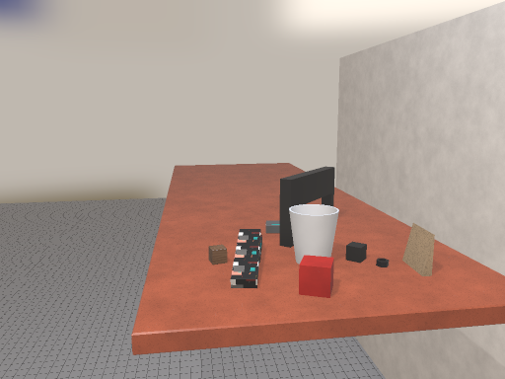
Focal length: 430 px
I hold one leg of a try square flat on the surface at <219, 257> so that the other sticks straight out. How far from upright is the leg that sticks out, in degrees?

90

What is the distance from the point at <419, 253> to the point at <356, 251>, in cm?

10.5

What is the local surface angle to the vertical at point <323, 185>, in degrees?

0

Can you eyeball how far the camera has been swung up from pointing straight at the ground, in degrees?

79

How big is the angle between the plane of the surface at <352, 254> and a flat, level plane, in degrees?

90

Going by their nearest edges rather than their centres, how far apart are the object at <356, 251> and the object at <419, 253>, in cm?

6.3

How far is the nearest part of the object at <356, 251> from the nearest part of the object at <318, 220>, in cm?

2.6

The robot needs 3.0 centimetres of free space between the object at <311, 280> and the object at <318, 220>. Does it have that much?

yes

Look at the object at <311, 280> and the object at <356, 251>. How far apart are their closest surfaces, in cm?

11.9

